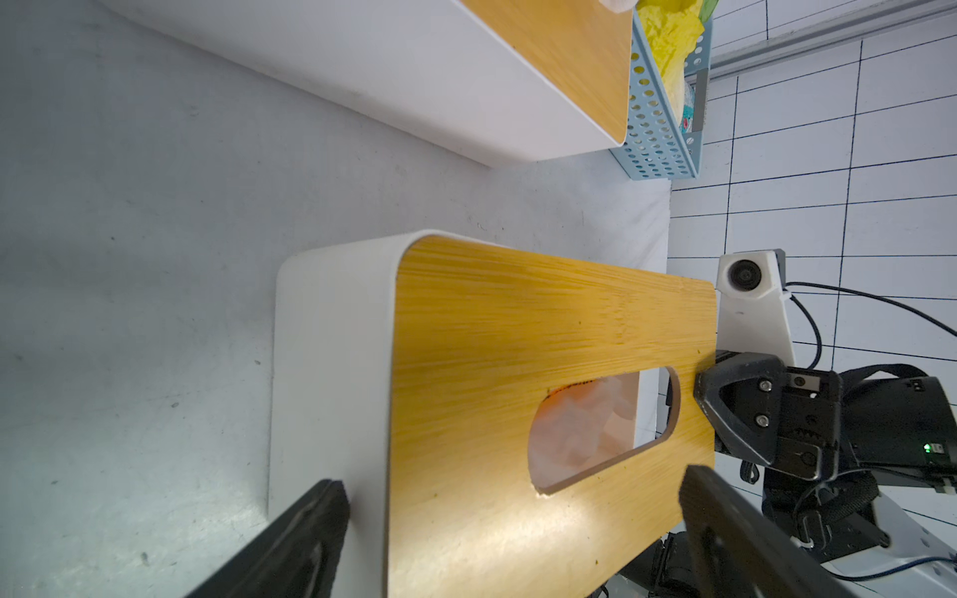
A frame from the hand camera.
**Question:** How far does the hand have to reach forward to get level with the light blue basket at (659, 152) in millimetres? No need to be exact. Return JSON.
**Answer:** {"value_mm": 352}

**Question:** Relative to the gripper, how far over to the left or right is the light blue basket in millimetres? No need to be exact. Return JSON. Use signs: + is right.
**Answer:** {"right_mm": 187}

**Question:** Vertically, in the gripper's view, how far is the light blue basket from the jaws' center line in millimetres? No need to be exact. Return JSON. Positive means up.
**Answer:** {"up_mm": 56}

